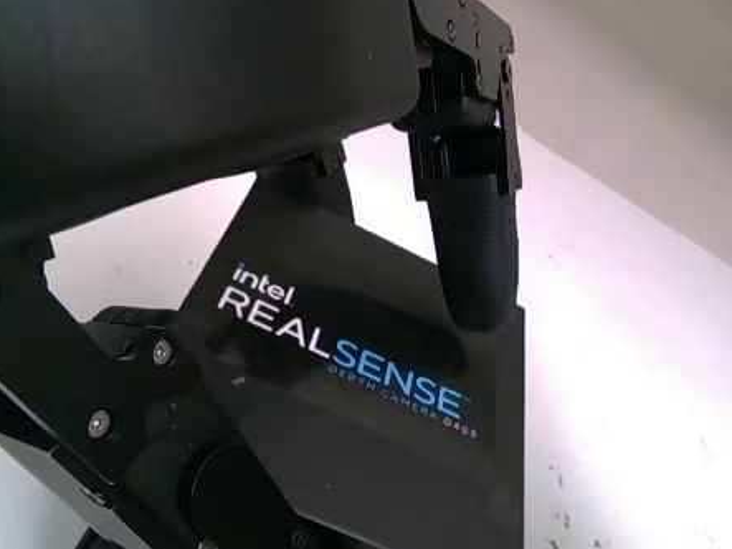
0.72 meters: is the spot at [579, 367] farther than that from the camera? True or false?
False.
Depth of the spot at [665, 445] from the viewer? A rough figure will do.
The z-distance from the camera to the spot at [665, 445] is 0.38 meters.
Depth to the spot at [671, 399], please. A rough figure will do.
The camera depth at the spot at [671, 399] is 0.43 meters.
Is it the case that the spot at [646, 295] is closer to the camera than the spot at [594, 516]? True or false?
False.
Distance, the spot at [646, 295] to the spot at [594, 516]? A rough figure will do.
The 3D distance between the spot at [646, 295] and the spot at [594, 516] comes to 0.25 meters.
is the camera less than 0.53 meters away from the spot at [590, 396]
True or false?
True.
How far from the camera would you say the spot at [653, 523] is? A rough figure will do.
In this image, the depth of the spot at [653, 523] is roughly 0.33 meters.
